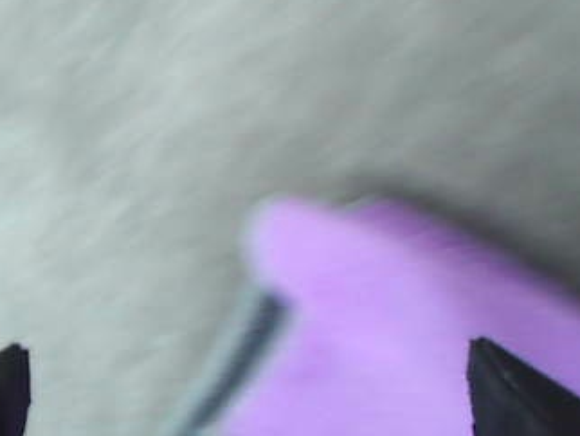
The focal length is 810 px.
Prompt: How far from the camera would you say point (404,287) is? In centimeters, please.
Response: 24.3 centimeters

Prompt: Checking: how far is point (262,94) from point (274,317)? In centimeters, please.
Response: 10.1 centimeters

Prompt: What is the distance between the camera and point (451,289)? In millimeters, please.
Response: 232 millimeters

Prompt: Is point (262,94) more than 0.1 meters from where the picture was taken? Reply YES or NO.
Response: YES

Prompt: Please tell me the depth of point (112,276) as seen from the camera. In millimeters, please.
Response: 361 millimeters

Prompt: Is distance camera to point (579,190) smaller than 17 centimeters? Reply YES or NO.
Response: NO

